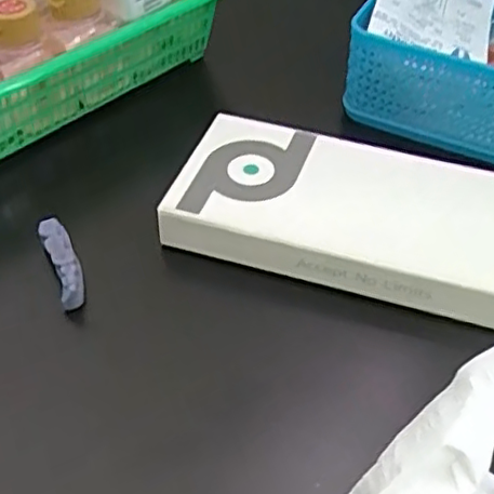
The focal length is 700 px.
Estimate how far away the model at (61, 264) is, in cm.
34.3
